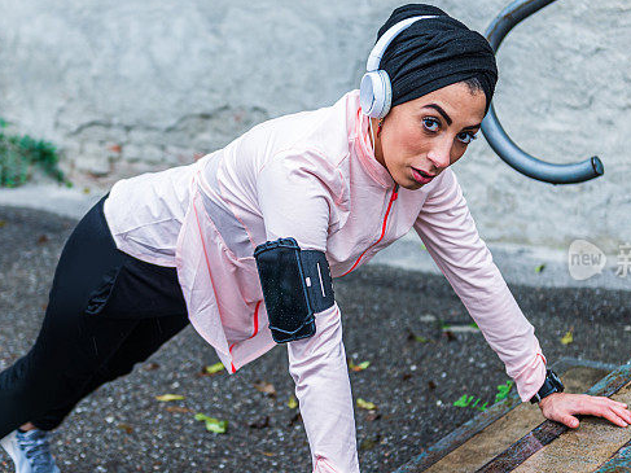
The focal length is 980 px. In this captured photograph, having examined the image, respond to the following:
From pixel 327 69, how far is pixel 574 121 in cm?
141

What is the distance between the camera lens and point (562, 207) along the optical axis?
478cm

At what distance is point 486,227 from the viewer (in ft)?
16.6

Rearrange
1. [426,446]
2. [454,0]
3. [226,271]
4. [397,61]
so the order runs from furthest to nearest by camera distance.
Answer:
[454,0], [426,446], [226,271], [397,61]

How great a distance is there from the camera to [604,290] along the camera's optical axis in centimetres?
443

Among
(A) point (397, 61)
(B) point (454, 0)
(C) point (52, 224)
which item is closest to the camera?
(A) point (397, 61)

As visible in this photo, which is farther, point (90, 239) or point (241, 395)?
point (241, 395)

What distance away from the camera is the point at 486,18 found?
4770 millimetres

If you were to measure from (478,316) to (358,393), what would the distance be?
1426 mm

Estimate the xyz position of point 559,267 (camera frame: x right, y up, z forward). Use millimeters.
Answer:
(1179, -150, 4711)

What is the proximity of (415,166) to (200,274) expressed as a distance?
0.59 meters

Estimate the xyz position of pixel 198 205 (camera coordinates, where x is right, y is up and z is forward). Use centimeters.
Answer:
(-26, 7, 219)

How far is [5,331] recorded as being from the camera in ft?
14.5

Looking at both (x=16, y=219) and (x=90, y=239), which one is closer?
(x=90, y=239)

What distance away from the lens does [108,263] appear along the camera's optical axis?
229cm

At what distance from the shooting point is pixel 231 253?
219 centimetres

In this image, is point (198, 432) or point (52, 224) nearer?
point (198, 432)

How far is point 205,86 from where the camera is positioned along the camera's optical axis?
588 cm

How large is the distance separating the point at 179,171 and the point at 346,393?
74 cm

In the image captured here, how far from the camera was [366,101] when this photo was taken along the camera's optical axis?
1859mm

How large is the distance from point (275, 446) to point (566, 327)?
1449 mm

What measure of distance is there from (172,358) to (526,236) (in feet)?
6.33

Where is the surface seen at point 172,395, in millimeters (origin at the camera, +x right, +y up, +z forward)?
(-547, -612, 3757)
